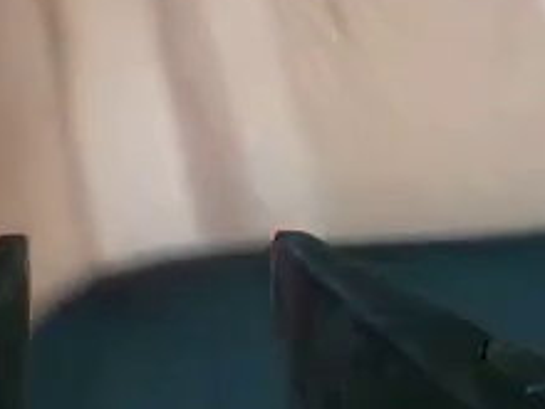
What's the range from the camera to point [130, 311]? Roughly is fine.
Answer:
27 centimetres.
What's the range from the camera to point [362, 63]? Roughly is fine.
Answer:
31 centimetres.
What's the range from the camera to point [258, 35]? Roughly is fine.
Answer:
32 centimetres.
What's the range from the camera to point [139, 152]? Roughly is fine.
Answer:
32 centimetres.
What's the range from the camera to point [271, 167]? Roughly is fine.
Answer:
31 centimetres.
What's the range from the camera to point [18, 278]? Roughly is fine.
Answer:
9 centimetres.
